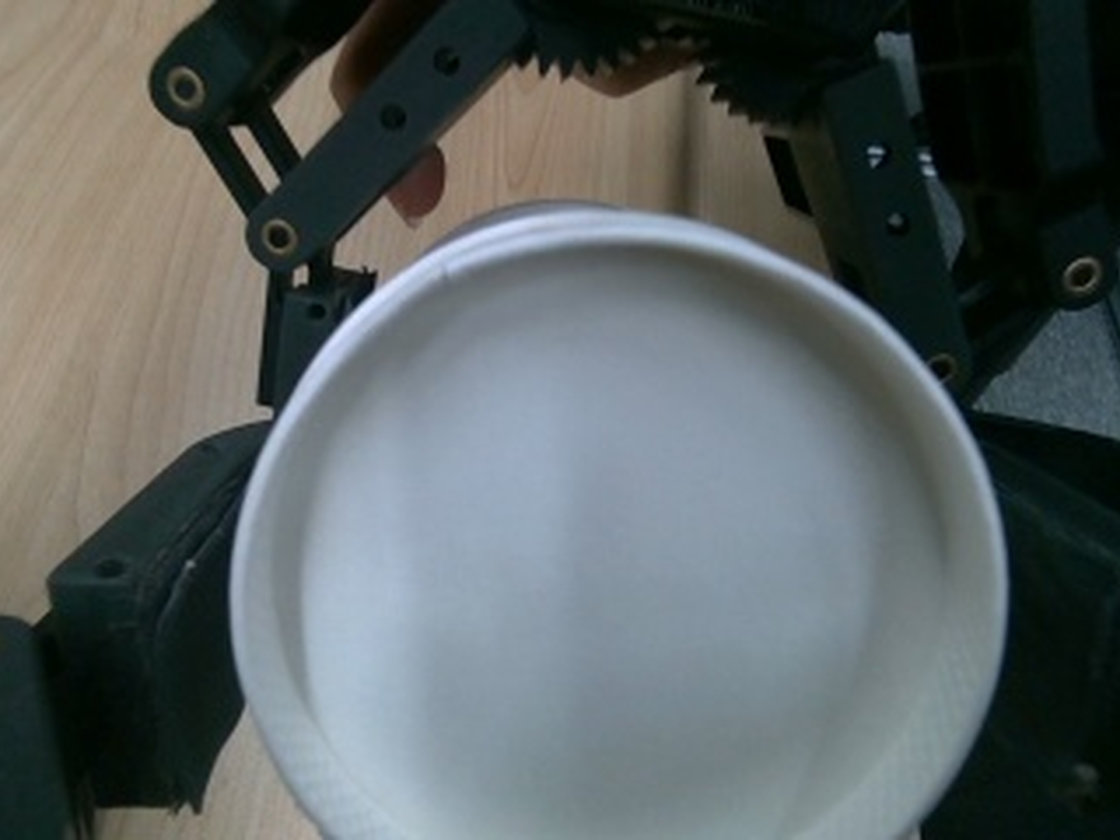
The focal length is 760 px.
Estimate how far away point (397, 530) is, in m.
0.071
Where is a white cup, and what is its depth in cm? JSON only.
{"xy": [621, 558], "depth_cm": 7.2}
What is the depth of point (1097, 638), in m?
0.061
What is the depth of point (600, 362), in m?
0.068
